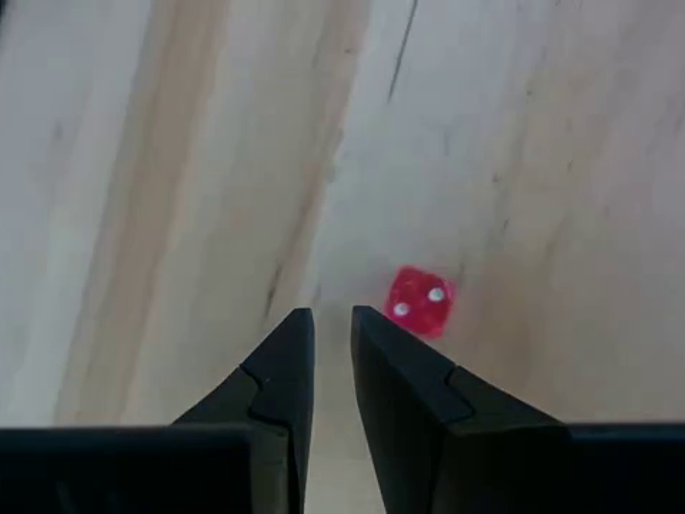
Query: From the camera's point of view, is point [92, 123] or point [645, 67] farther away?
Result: Point [92, 123]
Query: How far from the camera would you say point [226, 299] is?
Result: 131 mm
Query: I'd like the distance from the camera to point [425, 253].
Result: 120 mm
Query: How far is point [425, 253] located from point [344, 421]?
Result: 48 mm
